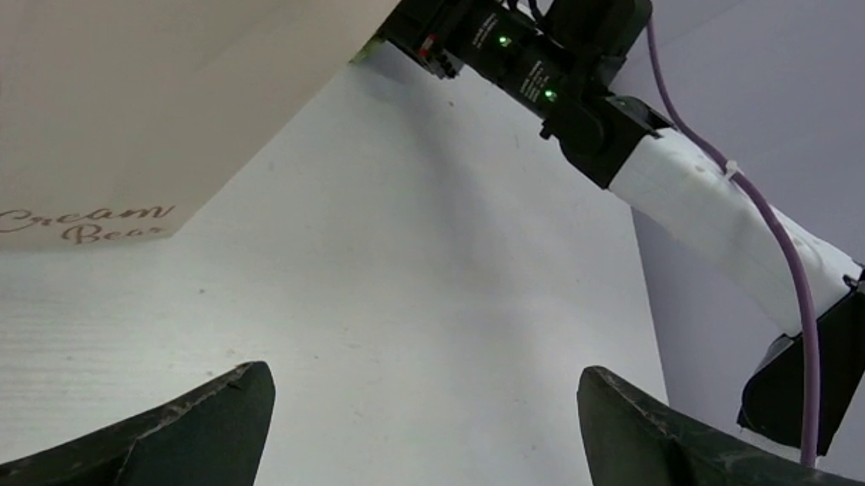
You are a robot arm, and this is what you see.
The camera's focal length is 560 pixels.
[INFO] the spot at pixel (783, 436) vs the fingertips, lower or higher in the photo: lower
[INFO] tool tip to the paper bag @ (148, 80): 14.7 cm
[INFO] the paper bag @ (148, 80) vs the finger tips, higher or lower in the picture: higher
